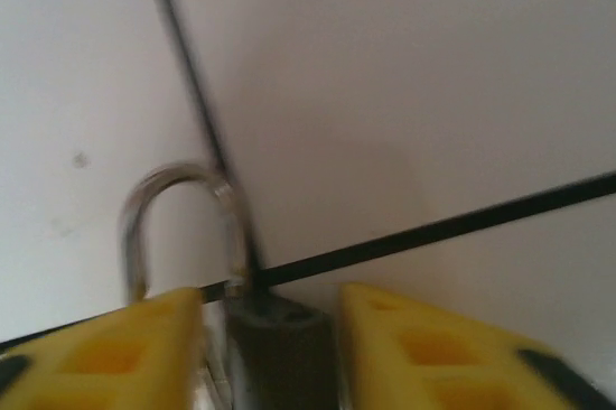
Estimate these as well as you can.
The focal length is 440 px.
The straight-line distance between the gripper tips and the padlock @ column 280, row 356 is 0.5 in.
